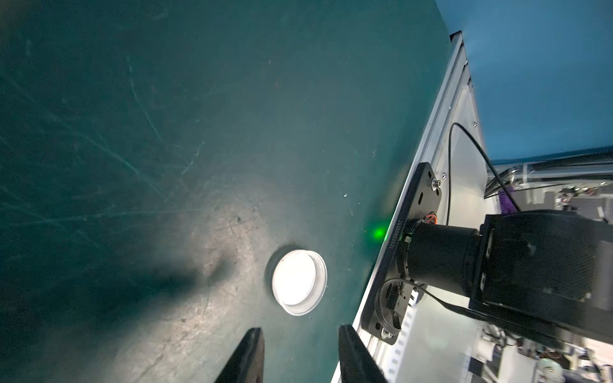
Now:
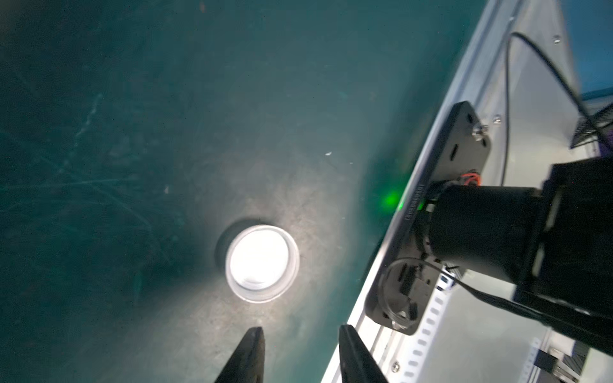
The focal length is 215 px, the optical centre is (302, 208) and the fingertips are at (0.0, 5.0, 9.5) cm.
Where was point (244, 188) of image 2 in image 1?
[289, 219]
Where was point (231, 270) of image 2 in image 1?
[276, 286]
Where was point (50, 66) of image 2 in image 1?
[173, 117]
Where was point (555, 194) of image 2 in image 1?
[489, 234]
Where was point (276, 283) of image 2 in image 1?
[307, 299]
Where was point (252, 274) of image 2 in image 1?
[290, 291]
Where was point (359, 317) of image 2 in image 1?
[357, 328]
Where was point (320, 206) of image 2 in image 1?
[337, 236]
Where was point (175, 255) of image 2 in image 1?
[238, 272]
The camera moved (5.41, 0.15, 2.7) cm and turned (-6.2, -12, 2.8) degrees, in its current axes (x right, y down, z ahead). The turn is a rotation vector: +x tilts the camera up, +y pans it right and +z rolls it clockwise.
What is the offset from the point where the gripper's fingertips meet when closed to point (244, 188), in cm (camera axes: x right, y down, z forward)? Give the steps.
In image 1: (289, 219)
Lens distortion: small
Corrected for the turn = (289, 219) rotated by (6.2, 12, -2.8) degrees = (334, 195)
Disparity in x = 334 − 244 = 90 px
Pixels from centre = 334 − 302 = 32 px
Depth = (focal length × move right − pixels from centre × move ahead) ÷ disparity = (215 × 5.41 − 32 × 2.7) ÷ 90 = (1163.15 − 86.4) ÷ 90 = 1076.75 ÷ 90 = 12.0 cm
Right of the camera = (x − centre x) × depth ÷ focal length = (244 − 302) × 12.0 ÷ 215 = -3.2 cm
Down from the camera = (y − centre y) × depth ÷ focal length = (188 − 208) × 12.0 ÷ 215 = -1.1 cm
Offset = (right, down, depth) − fingertips = (-3.2, -1.1, 12.0) − (0.0, 5.0, 9.5) = (-3.2, -6.1, 2.5) cm
Between the fingers? no
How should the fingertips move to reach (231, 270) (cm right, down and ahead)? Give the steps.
In image 1: (276, 286)
Lens distortion: small
Corrected for the turn = (276, 286) rotated by (6.2, 12, -2.8) degrees = (325, 260)
Disparity in x = 325 − 231 = 94 px
Pixels from centre = 325 − 302 = 23 px
Depth = (focal length × move right − pixels from centre × move ahead) ÷ disparity = (215 × 5.41 − 23 × 2.7) ÷ 94 = (1163.15 − 62.1) ÷ 94 = 1101.05 ÷ 94 = 11.7 cm
Right of the camera ≈ -3.9 cm
Down from the camera ≈ 3.2 cm
Offset = (right, down, depth) − fingertips = (-3.9, 3.2, 11.7) − (0.0, 5.0, 9.5) = (-3.9, -1.8, 2.2) cm
Between the fingers? no
